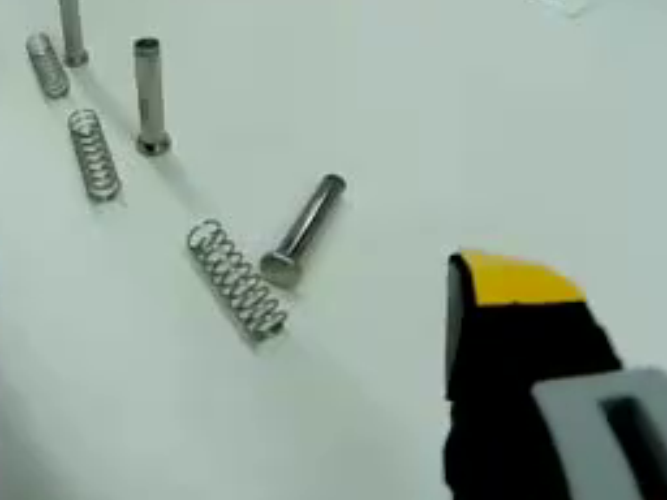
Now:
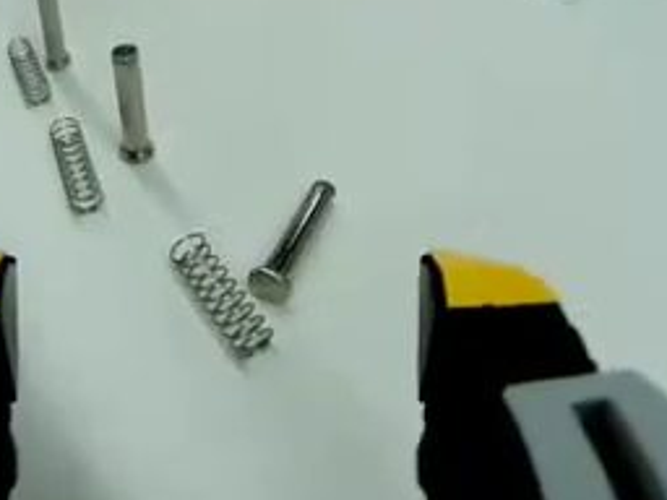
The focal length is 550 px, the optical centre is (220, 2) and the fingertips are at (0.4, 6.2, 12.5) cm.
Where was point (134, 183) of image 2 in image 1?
[151, 173]
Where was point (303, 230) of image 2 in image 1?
[313, 221]
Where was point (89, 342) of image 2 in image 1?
[103, 325]
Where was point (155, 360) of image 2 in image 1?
[168, 343]
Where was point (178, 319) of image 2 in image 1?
[193, 303]
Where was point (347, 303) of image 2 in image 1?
[356, 291]
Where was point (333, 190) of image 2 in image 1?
[343, 184]
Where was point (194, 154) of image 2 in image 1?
[208, 148]
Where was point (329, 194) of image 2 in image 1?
[339, 187]
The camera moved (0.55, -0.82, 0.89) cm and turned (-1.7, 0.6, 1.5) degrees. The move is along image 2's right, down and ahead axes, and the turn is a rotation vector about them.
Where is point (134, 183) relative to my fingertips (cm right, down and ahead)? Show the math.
In image 1: (151, 173)
Lens distortion: small
Without the rotation = (151, 173) rotated by (1.7, -0.6, -1.5) degrees = (150, 157)
Disparity in y = 157 − 183 = -26 px
Pixels from centre = 157 − 2 = 155 px
Depth = (focal length × move down − pixels from centre × move ahead) ÷ disparity = (550 × (-0.82) − 155 × 0.89) ÷ (-26) = (-451 − 137.95) ÷ (-26) = -588.95 ÷ (-26) = 22.7 cm
Right of the camera ≈ -3.7 cm
Down from the camera ≈ 7.8 cm
From the fingertips = (right, down, depth) − fingertips = (-3.7, 7.8, 22.7) − (0.4, 6.2, 12.5) = (-4.1, 1.6, 10.2) cm
Would the fingertips close on that exact spot? no
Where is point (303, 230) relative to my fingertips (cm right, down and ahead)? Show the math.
In image 1: (313, 221)
Lens distortion: large, but it has little effect on this depth
Without the rotation = (313, 221) rotated by (1.7, -0.6, -1.5) degrees = (311, 200)
Disparity in y = 200 − 230 = -30 px
Pixels from centre = 200 − 2 = 198 px
Depth = (focal length × move down − pixels from centre × move ahead) ÷ disparity = (550 × (-0.82) − 198 × 0.89) ÷ (-30) = (-451 − 176.22) ÷ (-30) = -627.22 ÷ (-30) = 20.9 cm
Right of the camera ≈ 3.4 cm
Down from the camera ≈ 9.3 cm
From the fingertips = (right, down, depth) − fingertips = (3.4, 9.3, 20.9) − (0.4, 6.2, 12.5) = (3.0, 3.1, 8.4) cm
Would the fingertips close on that exact spot? no
